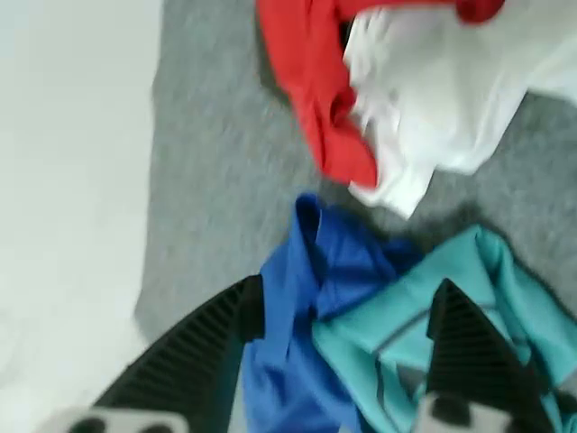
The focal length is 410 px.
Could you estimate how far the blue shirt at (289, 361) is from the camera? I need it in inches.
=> about 11.1 inches
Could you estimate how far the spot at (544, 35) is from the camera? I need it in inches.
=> about 8.1 inches
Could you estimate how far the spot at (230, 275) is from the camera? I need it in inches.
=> about 17.3 inches
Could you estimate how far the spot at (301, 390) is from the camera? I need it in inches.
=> about 12.8 inches
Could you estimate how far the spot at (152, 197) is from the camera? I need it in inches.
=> about 20.4 inches
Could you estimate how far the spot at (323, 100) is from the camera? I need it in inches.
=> about 9.5 inches
